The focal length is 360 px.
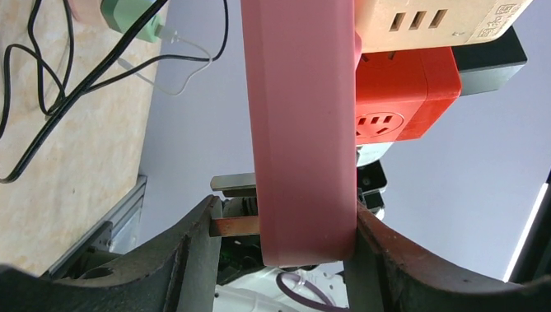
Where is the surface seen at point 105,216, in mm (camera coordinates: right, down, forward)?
(-278, 100, 586)

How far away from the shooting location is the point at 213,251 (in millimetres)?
117

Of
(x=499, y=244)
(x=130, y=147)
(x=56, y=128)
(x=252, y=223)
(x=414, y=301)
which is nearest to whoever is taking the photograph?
(x=414, y=301)

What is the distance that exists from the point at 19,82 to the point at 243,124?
0.519 metres

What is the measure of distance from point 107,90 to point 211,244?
0.428 meters

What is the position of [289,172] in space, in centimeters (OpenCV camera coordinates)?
(0.4, 0.5, 10.2)

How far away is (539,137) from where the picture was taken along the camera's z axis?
826 mm

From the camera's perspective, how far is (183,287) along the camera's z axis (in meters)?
0.080

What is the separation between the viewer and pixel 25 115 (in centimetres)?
30.6

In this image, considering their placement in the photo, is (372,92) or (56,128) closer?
(372,92)

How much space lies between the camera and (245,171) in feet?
2.673

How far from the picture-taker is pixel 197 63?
741 millimetres

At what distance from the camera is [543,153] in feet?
2.742

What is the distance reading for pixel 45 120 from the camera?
33.8 cm

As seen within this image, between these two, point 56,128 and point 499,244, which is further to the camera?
point 499,244

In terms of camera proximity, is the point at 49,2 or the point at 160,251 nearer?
the point at 160,251

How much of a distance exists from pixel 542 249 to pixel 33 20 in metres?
2.376

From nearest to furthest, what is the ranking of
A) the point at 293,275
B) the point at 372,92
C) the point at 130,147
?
the point at 372,92, the point at 293,275, the point at 130,147

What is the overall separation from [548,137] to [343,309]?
70.1cm

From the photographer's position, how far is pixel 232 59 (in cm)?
75.1

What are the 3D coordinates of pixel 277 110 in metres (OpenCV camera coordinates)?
(0.001, -0.012, 0.097)
